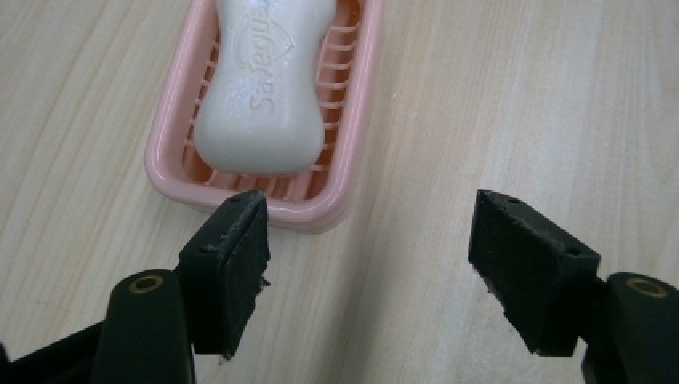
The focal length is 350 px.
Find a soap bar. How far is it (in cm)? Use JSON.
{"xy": [258, 132], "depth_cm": 12.4}
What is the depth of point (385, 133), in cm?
16.9
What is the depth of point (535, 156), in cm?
16.3
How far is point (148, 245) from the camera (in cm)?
16.5
